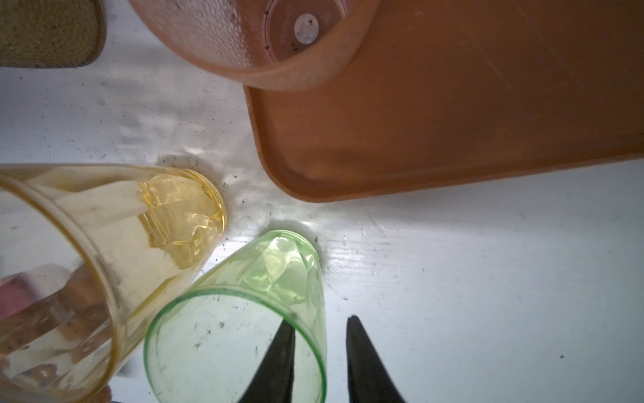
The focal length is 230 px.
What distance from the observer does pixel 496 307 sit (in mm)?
152

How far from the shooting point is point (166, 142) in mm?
149

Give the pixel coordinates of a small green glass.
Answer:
(244, 331)

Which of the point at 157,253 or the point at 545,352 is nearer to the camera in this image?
the point at 157,253

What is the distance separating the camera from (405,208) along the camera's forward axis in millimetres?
143

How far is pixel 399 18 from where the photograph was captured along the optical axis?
11.7 centimetres

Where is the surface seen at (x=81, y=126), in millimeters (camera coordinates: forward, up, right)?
(152, 45, -162)

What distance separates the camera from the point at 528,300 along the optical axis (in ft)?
0.49

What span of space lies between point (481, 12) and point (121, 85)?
8.30 inches

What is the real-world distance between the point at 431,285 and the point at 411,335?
0.134ft

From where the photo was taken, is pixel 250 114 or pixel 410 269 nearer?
pixel 250 114

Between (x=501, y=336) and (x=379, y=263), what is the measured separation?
0.10 m

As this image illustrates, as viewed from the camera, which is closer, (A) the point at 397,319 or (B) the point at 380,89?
(B) the point at 380,89

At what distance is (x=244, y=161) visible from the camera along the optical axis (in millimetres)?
147

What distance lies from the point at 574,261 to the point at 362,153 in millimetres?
146

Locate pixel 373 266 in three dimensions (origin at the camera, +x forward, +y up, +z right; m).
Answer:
(0.155, -0.044, 0.036)

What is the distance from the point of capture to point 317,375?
0.09 meters

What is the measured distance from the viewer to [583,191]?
13.0cm
